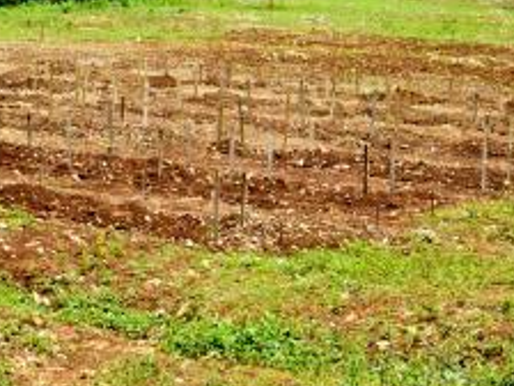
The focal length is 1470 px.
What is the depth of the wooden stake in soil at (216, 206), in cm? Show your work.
Edges: (217, 172), (215, 241)
True span ≈ 34.3 cm
Span in pixels = sqrt((217 - 215)^2 + (241 - 172)^2) = 69 px
Depth = focal length * true span / span in pixels = 1470 * 34.3 / 69 = 730.7 cm
